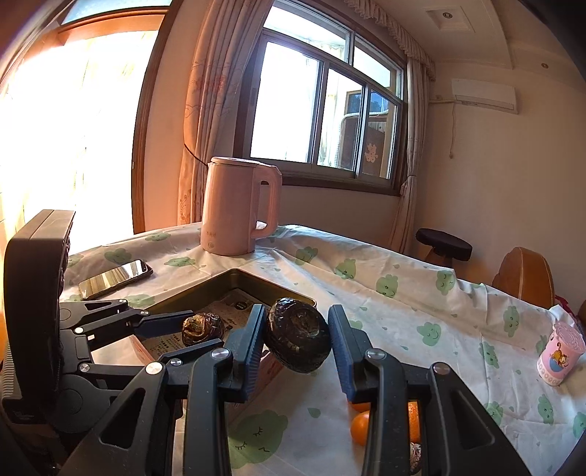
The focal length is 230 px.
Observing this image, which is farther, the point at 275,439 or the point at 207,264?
the point at 207,264

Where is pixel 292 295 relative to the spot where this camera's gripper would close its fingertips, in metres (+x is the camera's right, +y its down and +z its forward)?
(-0.005, 0.024, 0.180)

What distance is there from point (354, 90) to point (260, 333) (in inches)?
82.55

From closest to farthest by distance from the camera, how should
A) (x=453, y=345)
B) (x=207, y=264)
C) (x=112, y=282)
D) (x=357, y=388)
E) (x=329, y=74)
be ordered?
(x=357, y=388) < (x=453, y=345) < (x=112, y=282) < (x=207, y=264) < (x=329, y=74)

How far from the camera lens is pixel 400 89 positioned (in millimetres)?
1781

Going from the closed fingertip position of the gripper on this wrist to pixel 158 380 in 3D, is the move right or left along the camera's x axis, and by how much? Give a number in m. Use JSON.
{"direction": "left", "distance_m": 0.048}

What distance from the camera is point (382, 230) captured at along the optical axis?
2.205m

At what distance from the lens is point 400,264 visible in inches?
16.59

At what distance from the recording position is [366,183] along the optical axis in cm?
184.1

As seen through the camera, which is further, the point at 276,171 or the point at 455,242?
the point at 455,242

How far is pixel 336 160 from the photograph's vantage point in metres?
1.698

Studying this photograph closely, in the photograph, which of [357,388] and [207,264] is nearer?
[357,388]

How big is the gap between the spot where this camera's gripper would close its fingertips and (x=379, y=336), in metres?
0.217

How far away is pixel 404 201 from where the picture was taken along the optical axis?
2115 millimetres

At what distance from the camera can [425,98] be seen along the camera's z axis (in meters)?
1.715

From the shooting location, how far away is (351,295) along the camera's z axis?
394 millimetres

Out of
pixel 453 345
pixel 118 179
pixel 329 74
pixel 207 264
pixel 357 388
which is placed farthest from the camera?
pixel 329 74

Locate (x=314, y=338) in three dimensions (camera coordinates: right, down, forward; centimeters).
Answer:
(0.9, 4.0, 9.9)

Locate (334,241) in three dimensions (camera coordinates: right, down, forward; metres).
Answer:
(0.087, -0.024, 0.497)

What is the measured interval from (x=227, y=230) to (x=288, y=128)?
1166 millimetres

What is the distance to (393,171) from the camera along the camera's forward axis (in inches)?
82.18

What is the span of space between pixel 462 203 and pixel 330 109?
1.651 metres

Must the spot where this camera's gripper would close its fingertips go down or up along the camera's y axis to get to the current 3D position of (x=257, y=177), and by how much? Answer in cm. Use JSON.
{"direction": "up", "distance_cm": 19.7}

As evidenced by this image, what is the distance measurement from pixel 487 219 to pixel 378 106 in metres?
1.592

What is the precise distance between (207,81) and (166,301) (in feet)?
3.369

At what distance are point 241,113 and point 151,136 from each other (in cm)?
49.7

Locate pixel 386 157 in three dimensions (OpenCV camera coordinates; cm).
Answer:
(95.3, -98.2, 206.3)
